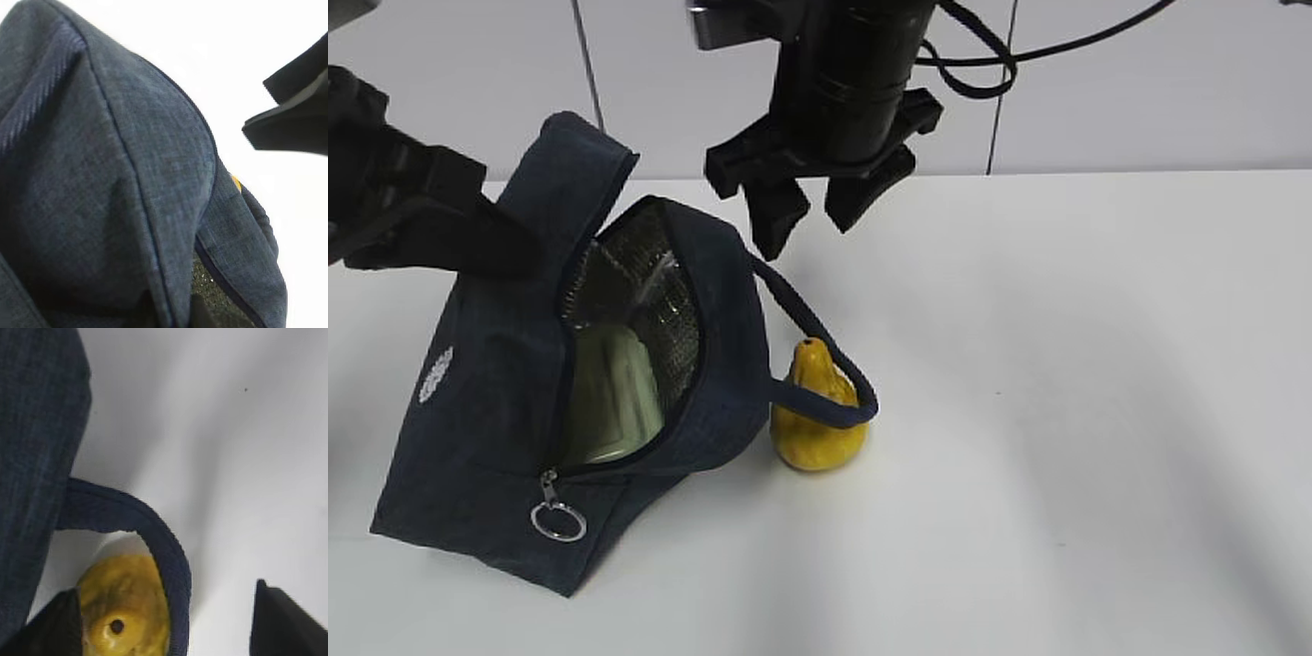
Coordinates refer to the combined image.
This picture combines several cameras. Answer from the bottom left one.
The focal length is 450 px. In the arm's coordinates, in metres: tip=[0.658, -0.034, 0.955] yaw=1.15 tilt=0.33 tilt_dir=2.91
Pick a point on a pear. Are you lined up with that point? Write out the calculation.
Pear: at (119, 629)
Spot straight below the gripper: (179, 540)
Error right in the picture ≈ -0.024 m
Error up in the picture ≈ -0.028 m
Picture right, in the arm's axes = (cos(yaw), sin(yaw)) = (cos(1.15), sin(1.15)) = (0.408, 0.913)
Picture up, in the arm's axes = (-sin(yaw), cos(yaw)) = (-0.913, 0.408)
Move = error right × picture right + error up × picture up = -0.024 × (0.408, 0.913) + (-0.028) × (-0.913, 0.408) = (0.016, -0.033) m
New position = tip + move = (0.658, -0.034) + (0.016, -0.033) = (0.674, -0.067) m
Distance to move = √(0.016² + (-0.033)²) = 0.037 m
Lined up (within 0.02 m)? 0.037 ≥ 0.02, so no
